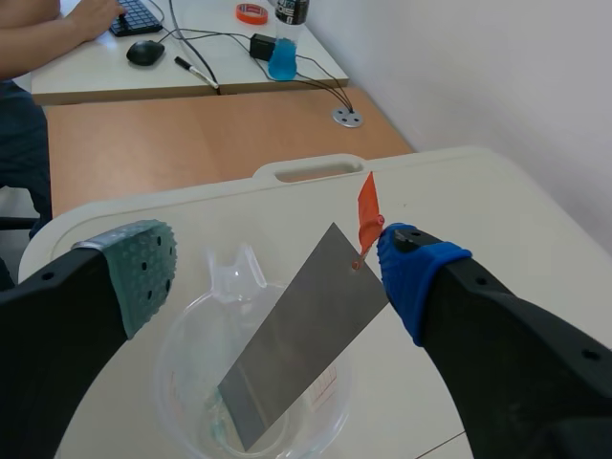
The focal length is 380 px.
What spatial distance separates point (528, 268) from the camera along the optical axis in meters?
0.383

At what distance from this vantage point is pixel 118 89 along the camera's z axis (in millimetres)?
750

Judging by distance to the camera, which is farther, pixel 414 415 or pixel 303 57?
pixel 303 57

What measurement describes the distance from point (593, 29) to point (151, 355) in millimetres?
638

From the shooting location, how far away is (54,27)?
2.498 feet

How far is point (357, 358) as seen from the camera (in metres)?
0.288

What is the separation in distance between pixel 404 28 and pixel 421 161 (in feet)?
1.539

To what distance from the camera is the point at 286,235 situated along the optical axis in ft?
1.132

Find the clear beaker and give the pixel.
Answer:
(181,367)

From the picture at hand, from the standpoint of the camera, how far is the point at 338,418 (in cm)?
25.8

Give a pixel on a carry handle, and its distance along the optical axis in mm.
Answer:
(312, 169), 427 mm

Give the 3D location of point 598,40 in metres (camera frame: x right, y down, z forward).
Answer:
(0.376, -0.246, 0.485)

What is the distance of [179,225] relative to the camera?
1.069ft

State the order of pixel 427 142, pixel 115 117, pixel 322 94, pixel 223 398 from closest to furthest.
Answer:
1. pixel 223 398
2. pixel 115 117
3. pixel 427 142
4. pixel 322 94

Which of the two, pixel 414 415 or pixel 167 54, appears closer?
pixel 414 415

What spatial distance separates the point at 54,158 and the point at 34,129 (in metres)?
0.306

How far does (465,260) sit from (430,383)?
0.225 m

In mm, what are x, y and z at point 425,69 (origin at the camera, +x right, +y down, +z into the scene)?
(230, -322, 758)

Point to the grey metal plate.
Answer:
(295, 335)

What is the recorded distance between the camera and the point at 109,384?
24.0cm
